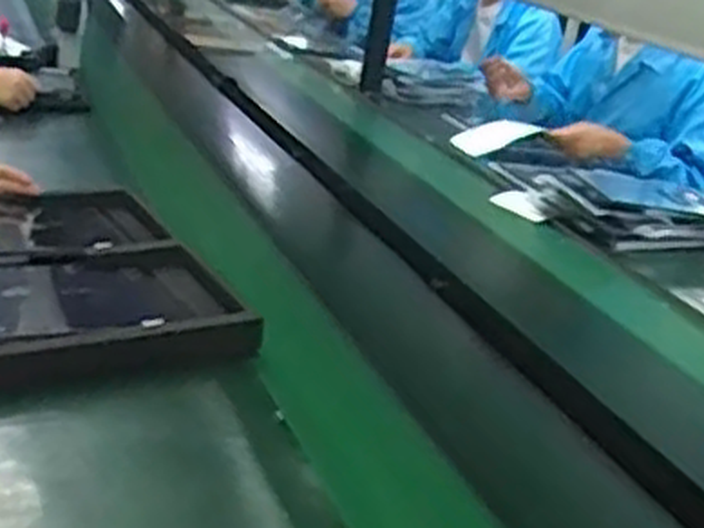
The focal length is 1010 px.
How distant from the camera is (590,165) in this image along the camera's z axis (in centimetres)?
196.5

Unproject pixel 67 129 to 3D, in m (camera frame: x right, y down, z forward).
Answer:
(-0.477, -0.227, 1.678)

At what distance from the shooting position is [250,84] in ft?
8.50

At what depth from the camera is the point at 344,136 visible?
2.51 m

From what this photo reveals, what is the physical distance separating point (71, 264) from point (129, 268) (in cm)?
6.1

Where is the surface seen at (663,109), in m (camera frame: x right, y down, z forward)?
(0.614, -0.305, 2.000)

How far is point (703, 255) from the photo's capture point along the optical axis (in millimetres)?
1588

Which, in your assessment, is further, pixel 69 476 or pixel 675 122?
pixel 675 122

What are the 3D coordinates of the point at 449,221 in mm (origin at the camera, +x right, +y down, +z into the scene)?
(238, -104, 2456)

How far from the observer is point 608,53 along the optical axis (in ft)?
7.01

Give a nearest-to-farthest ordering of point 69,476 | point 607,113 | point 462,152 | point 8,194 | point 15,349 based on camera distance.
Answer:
point 69,476 → point 15,349 → point 8,194 → point 462,152 → point 607,113

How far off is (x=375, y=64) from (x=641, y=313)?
38.61 inches

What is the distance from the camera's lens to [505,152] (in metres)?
1.91

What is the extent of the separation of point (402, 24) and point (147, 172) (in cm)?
147.0

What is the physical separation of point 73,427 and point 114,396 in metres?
0.05

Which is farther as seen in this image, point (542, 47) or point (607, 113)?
point (542, 47)

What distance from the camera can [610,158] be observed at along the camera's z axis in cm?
197.0

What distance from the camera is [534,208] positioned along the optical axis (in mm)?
1643

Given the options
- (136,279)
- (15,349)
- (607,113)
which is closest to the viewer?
(15,349)

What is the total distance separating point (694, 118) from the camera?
195.0 cm

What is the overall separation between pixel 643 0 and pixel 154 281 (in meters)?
0.71

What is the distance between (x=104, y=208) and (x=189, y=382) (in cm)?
43.6

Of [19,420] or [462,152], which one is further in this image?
[462,152]
